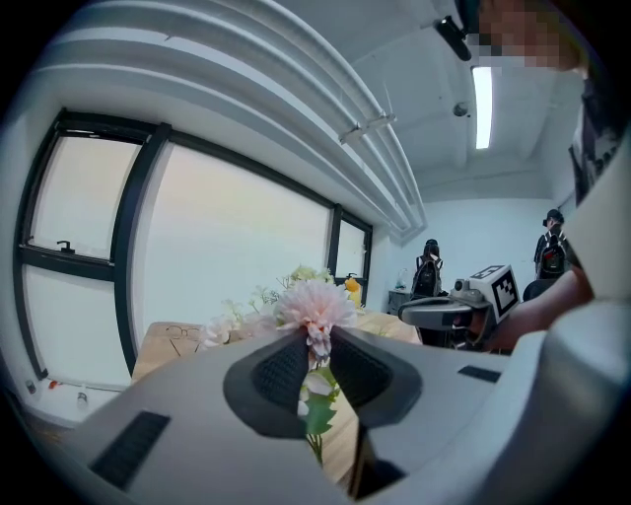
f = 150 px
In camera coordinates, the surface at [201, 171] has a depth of 74 centimeters.
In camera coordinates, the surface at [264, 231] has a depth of 111 centimeters.
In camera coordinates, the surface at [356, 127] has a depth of 78 centimeters.
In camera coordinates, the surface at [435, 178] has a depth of 232 centimeters.
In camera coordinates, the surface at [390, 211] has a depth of 196 centimeters.
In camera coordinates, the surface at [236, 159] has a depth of 84 centimeters.
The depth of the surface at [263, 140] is 72 centimeters.
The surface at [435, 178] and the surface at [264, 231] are 331 centimeters apart.
